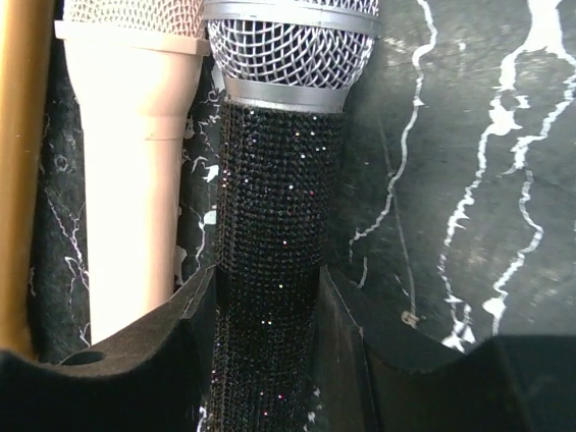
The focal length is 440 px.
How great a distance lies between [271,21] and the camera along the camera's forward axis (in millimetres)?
113

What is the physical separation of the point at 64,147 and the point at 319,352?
143 millimetres

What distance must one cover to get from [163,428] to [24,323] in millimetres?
170

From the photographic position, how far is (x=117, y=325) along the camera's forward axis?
0.17 meters

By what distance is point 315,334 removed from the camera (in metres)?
0.16

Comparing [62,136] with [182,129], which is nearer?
[182,129]

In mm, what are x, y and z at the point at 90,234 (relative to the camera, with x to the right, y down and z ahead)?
(-73, 7, 161)

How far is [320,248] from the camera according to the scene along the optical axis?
5.76 inches

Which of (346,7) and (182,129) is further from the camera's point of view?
(182,129)

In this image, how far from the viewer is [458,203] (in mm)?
164

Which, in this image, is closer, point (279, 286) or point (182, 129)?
point (279, 286)

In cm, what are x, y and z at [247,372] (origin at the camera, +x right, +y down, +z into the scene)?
(-1.4, 5.3, 14.9)

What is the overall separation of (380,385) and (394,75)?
0.409 ft

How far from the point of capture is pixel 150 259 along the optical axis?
165 millimetres

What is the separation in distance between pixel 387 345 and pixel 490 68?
11.5 centimetres

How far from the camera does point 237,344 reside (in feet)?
0.48

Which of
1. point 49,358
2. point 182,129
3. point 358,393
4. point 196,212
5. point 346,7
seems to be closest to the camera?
point 358,393

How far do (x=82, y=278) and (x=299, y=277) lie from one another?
0.12 metres

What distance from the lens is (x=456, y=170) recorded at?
16.1cm

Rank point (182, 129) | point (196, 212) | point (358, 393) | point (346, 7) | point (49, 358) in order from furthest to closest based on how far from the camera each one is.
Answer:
1. point (49, 358)
2. point (196, 212)
3. point (182, 129)
4. point (346, 7)
5. point (358, 393)

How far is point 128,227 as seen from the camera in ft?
0.52

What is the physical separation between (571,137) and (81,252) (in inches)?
8.15

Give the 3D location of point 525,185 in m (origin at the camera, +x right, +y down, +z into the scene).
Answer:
(0.084, -0.011, 0.157)
